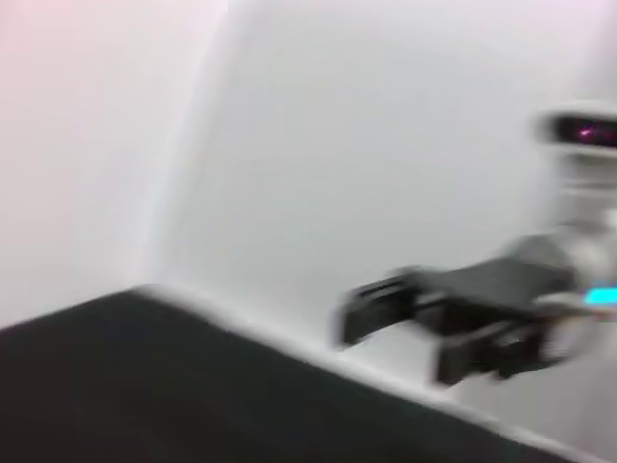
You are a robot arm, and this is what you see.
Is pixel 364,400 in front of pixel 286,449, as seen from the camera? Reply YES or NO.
NO
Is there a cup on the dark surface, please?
No, there is no cup on the dark surface.
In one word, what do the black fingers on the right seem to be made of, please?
Plastic
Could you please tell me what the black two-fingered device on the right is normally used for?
Gripping and picking up objects
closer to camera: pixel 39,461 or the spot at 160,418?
pixel 39,461
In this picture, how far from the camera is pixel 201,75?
79.8 centimetres
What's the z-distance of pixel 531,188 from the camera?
79.0 centimetres
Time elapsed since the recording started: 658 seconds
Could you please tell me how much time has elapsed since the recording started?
658 seconds
